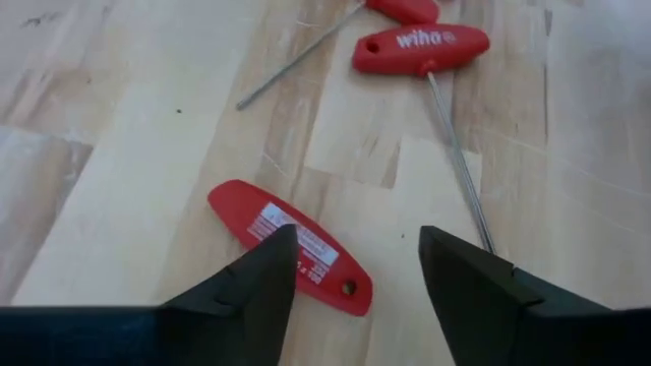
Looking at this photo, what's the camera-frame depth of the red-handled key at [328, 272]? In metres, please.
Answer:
Somewhere near 0.126 m.
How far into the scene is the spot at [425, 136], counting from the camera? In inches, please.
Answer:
Around 6.7 in.
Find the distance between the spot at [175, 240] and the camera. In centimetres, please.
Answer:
Roughly 13.6 cm.
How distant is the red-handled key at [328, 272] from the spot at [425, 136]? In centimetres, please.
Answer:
Somewhere around 8.9 cm.
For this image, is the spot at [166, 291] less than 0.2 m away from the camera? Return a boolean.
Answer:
true
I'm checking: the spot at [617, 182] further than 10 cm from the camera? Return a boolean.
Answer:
true
